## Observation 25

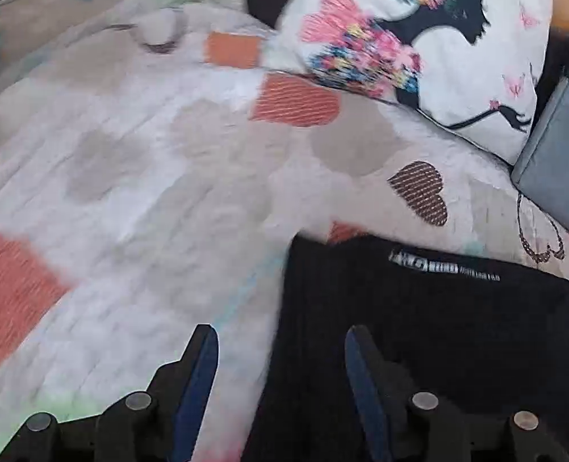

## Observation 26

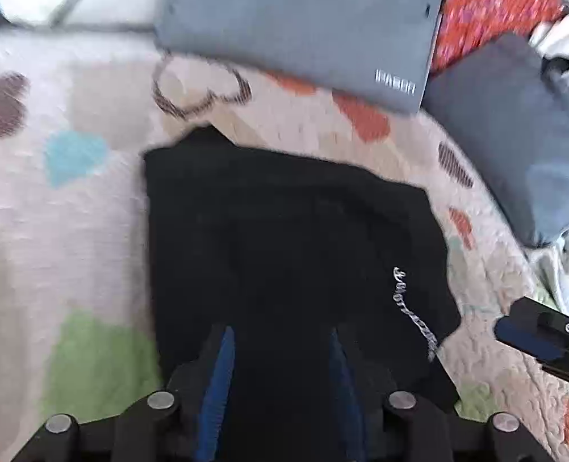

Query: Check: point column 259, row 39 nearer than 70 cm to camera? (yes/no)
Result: yes
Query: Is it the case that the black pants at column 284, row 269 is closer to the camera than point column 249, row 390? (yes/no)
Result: no
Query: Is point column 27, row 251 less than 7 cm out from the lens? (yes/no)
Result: no
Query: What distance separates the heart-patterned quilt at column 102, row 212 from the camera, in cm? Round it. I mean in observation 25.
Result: Its depth is about 22 cm.
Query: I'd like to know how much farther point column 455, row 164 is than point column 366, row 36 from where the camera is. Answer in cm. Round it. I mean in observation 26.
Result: By about 8 cm.
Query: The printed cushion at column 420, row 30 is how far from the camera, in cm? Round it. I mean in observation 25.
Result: 33 cm or so.
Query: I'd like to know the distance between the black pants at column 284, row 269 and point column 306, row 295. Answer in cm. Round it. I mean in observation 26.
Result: Approximately 2 cm.
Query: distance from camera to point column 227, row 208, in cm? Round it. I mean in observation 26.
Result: Depth: 20 cm.
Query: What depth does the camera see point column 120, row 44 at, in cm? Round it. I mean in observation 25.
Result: Somewhere near 27 cm.
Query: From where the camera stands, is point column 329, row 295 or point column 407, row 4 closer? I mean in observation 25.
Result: Point column 329, row 295 is closer to the camera.
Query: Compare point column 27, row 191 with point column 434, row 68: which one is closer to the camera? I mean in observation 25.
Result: Point column 27, row 191, it seems.
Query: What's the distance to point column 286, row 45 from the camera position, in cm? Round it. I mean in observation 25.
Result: I'd estimate 37 cm.
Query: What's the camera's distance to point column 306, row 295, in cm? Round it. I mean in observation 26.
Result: It's 18 cm away.
